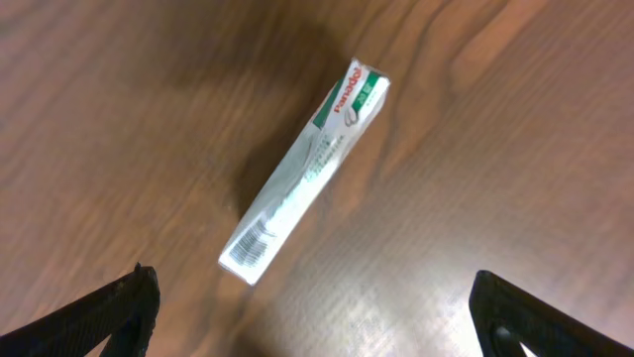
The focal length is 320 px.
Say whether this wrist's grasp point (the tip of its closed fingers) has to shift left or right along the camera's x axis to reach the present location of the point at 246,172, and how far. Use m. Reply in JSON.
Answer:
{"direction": "left", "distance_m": 0.044}

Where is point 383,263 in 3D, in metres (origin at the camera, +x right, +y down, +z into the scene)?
(0.045, 0.056, 0.207)

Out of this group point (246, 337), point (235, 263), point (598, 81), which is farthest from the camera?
point (246, 337)

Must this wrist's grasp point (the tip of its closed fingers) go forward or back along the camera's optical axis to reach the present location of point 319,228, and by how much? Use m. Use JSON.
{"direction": "forward", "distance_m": 0.114}

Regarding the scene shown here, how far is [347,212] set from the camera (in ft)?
0.68

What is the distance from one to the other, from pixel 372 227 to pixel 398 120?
6.9 centimetres

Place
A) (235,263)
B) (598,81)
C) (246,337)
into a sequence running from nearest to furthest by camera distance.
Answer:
(235,263) → (598,81) → (246,337)

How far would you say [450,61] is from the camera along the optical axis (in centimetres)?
19.0

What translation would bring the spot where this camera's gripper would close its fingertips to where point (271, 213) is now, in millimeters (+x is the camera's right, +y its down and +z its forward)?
(-20, -17, 59)

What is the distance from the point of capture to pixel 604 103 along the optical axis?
0.607ft

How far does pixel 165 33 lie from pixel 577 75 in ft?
0.82

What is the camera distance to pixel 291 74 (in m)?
0.20

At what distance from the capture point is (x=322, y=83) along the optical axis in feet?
0.65

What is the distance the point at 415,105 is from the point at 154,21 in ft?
0.57

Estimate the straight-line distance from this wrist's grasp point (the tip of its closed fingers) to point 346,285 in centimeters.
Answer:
12.4

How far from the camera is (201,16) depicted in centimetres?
20.0

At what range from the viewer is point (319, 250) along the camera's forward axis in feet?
0.69

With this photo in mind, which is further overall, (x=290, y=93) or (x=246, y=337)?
(x=246, y=337)

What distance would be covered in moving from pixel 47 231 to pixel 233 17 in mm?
198

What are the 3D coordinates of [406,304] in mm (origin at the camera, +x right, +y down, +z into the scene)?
(60, 83, 209)

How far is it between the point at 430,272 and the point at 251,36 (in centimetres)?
18.7

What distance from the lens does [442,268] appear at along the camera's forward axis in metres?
0.20

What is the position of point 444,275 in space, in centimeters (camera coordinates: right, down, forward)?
(8.3, 6.3, 20.5)

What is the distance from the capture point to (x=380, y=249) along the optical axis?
206 millimetres

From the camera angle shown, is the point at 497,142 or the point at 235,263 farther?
the point at 497,142

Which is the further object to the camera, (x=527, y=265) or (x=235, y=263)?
(x=527, y=265)

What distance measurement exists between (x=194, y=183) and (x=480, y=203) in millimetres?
183
